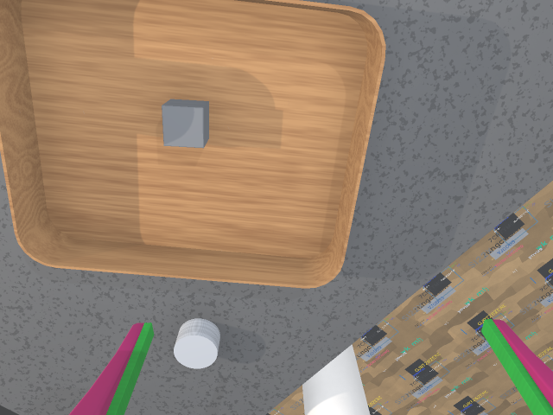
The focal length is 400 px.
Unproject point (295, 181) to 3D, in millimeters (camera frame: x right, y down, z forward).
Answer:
(17, -24, 374)

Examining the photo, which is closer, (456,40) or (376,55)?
(376,55)

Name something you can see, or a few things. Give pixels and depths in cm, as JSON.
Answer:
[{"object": "bin", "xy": [187, 199], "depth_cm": 38.0}, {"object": "block", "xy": [186, 123], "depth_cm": 31.9}, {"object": "cylinder", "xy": [197, 343], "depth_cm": 42.1}]

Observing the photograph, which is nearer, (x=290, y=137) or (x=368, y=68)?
(x=368, y=68)

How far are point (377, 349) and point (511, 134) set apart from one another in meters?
1.293

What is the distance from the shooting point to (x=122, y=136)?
355 mm

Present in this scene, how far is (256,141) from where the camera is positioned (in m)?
0.358

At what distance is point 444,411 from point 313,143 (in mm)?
1682

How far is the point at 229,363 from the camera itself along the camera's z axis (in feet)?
1.534

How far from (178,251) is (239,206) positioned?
0.076 meters

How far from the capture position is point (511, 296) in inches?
55.50

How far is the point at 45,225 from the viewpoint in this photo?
37.8 centimetres

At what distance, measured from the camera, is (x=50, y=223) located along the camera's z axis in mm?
385

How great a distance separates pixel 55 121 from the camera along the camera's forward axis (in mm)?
349

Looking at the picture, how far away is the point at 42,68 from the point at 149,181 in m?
0.124

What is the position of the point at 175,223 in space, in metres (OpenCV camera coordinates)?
(-0.097, 0.015, 0.390)

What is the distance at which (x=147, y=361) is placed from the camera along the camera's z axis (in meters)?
0.465

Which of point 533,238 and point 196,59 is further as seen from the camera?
point 533,238
